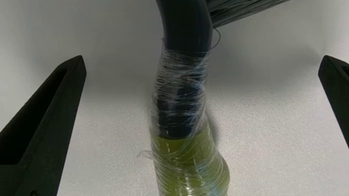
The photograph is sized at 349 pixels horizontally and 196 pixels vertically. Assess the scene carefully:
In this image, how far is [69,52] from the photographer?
128mm

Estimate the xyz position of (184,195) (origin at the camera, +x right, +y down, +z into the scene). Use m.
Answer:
(0.004, 0.036, 0.118)

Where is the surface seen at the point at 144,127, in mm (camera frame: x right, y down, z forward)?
(-13, 13, 140)

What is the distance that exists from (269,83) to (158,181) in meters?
0.063

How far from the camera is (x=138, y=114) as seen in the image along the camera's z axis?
0.138 meters

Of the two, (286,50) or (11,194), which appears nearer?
(11,194)

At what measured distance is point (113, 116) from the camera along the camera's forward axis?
0.138 metres

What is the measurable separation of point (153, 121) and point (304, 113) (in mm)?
73

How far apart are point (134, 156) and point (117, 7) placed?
2.64 inches

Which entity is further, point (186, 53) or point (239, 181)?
point (239, 181)

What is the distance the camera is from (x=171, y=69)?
10.2 cm

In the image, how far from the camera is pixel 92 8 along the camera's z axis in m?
0.123

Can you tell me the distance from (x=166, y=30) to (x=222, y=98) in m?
0.051

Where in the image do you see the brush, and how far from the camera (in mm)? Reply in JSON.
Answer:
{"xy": [179, 61], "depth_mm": 99}

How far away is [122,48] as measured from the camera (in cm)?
12.8

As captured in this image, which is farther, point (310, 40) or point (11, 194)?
point (310, 40)

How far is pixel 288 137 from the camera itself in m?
0.144

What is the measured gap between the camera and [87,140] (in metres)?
0.141
